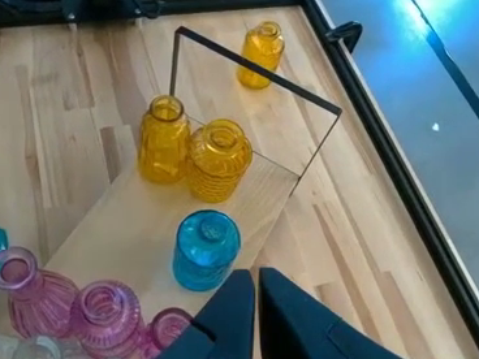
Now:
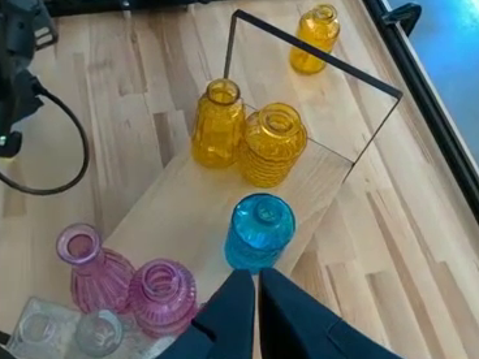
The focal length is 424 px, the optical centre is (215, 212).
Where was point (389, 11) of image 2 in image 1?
[332, 28]
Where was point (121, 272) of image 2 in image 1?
[64, 295]
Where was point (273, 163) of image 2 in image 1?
[219, 179]
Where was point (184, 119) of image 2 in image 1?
[131, 134]
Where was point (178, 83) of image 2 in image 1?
[126, 98]
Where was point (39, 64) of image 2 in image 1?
out of view
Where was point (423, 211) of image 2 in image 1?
[368, 222]
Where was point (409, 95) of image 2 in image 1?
[352, 110]
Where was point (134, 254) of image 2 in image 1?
[78, 275]
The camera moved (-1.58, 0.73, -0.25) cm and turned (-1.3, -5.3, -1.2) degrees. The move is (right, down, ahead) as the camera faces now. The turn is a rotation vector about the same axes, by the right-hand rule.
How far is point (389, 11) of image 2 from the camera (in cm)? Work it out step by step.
In image 1: (332, 28)
Lens distortion: small
Without the rotation = (332, 28) rotated by (1.3, 5.3, 1.2) degrees = (381, 13)
Disparity in x = 381 - 389 = -8 px, too small to triangulate
Depth by eye ~ 72.0 cm
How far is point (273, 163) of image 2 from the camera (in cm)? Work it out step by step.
In image 1: (219, 179)
Lens distortion: small
Without the rotation = (219, 179) rotated by (1.3, 5.3, 1.2) degrees = (259, 170)
Disparity in x = 259 - 273 = -14 px
Pixels from centre = 259 - 215 = 44 px
Depth = (focal length * move right - pixels from centre * move ahead) / disparity = (424 * (-1.58) - 44 * (-0.25)) / (-14) = (-669.92 - (-11)) / (-14) = -658.92 / (-14) = 47.1 cm
